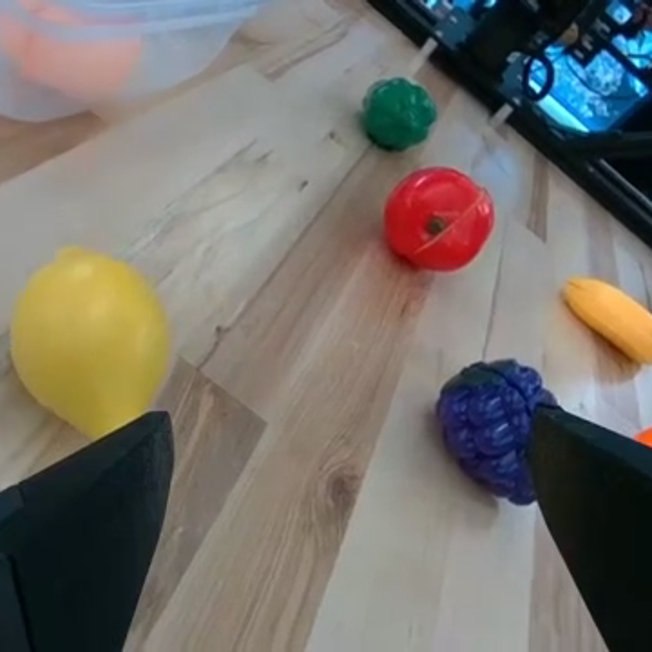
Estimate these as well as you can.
With respect to the gripper tips, the lateral displacement of the yellow lemon at pixel [91, 325] is 6.2 centimetres left.
The approach depth from the fingertips to the yellow lemon at pixel [91, 325] is about 4.8 centimetres.
